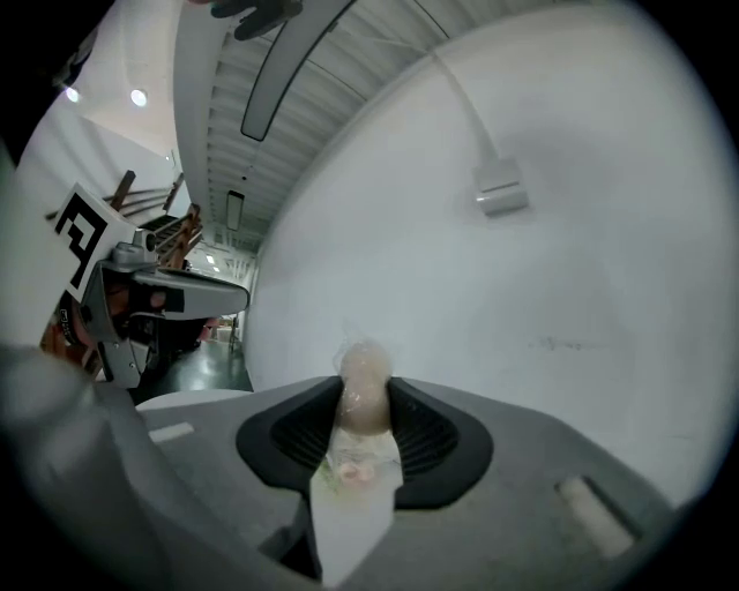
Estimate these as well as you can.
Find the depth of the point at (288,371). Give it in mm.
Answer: Roughly 850 mm from the viewpoint.
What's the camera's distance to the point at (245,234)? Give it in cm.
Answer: Approximately 296.9 cm.
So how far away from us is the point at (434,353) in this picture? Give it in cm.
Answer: 29.4 cm, roughly.
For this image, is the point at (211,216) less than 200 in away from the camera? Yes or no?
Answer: Yes
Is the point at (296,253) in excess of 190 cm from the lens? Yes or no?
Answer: No
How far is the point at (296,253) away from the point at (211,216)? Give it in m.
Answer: About 3.076 m, straight-line.
